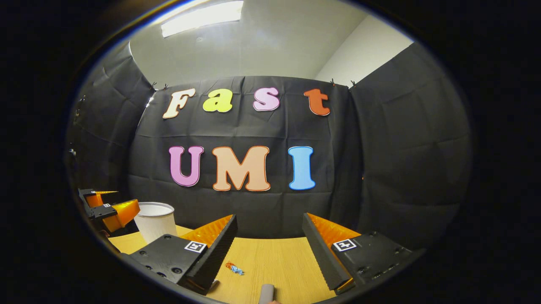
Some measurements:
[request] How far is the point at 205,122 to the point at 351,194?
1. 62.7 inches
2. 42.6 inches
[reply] 2. 42.6 inches
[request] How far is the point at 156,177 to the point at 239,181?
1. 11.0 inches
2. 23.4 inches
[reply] 2. 23.4 inches
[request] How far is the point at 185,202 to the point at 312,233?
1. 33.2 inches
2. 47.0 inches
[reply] 1. 33.2 inches
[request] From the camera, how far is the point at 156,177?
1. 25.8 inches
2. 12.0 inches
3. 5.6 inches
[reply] 1. 25.8 inches
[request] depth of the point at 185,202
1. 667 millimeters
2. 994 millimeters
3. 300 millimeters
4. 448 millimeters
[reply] 1. 667 millimeters
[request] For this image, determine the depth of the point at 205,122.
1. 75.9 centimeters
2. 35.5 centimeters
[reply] 1. 75.9 centimeters
